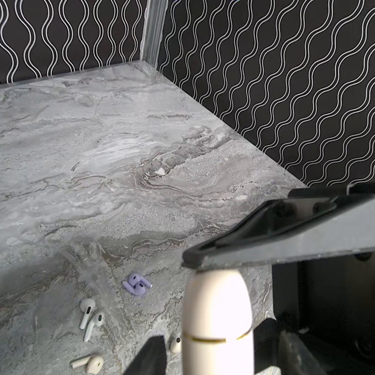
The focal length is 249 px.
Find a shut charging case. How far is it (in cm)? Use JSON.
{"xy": [216, 347], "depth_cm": 7.0}
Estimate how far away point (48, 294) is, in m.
0.302
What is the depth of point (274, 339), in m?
0.144
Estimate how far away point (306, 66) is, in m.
0.585
